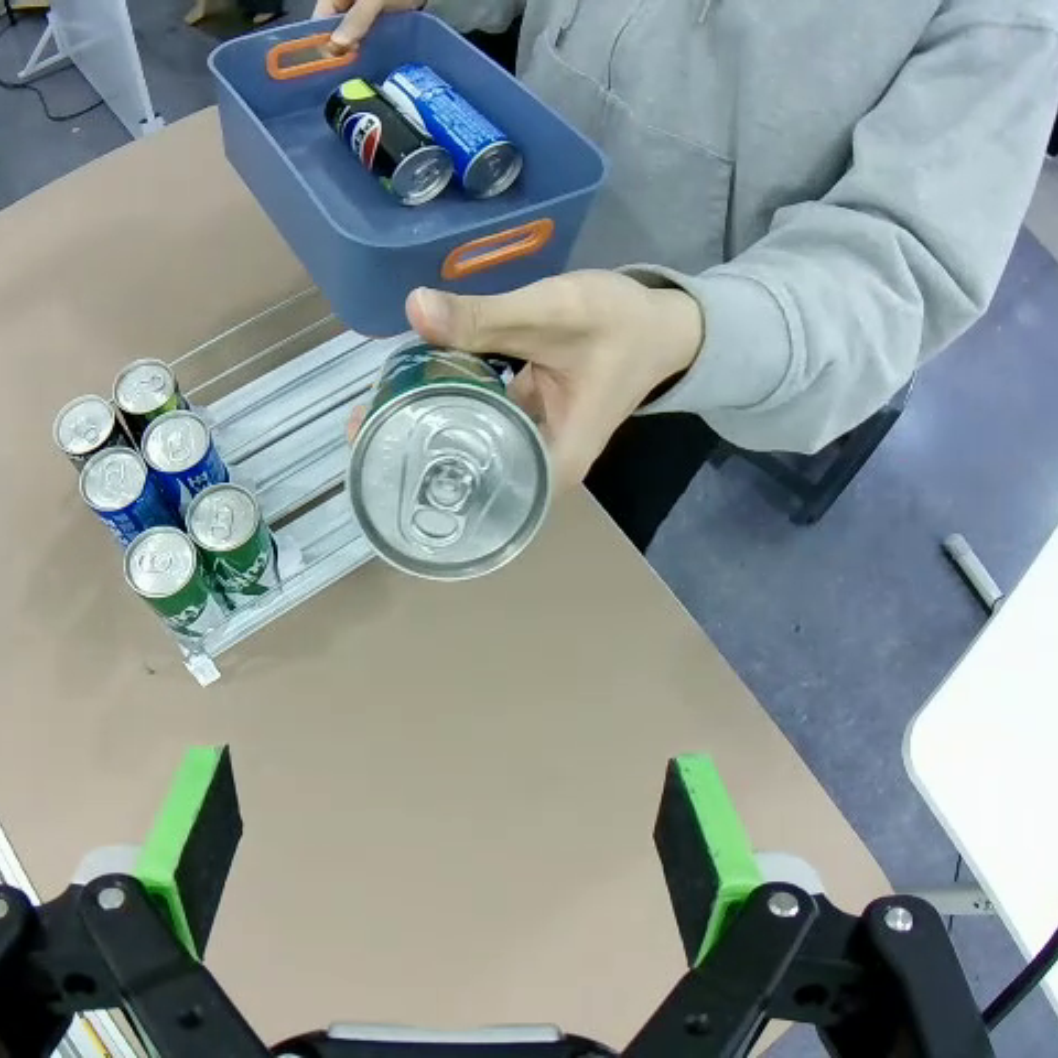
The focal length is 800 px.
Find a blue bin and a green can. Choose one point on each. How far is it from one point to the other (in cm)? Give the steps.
Blue bin: at (371, 247), depth ≈ 42.2 cm
Green can: at (228, 527), depth ≈ 53.4 cm
Offset in the image plane ≈ 18.7 cm
Depth offset = 53.4 − 42.2 = 11.2 cm
Straight-line distance = √(offset in the image plane² + depth offset²) = √(18.7² + 11.2²) = 21.8 cm
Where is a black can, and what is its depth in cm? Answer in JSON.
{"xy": [408, 164], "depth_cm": 51.2}
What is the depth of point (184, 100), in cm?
209.4
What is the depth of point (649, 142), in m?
0.535
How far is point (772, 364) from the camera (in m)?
0.378
